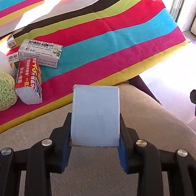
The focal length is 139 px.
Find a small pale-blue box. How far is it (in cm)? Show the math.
Pixel: (95, 116)
Opposite edges: (71, 115), (119, 117)
Size in pixels = √((119 − 71)² + (117 − 115)²) = 48 px
True size ≈ 3.4 cm
Distance = focal length × true size ÷ size in pixels = 139 × 3.4 ÷ 48 = 9.8 cm
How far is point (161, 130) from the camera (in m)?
0.147
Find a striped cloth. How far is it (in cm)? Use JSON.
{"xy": [93, 30], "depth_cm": 30.4}
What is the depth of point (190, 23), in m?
1.348
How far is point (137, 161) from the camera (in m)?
0.068
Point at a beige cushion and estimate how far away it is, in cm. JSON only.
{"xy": [93, 188], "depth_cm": 11.0}
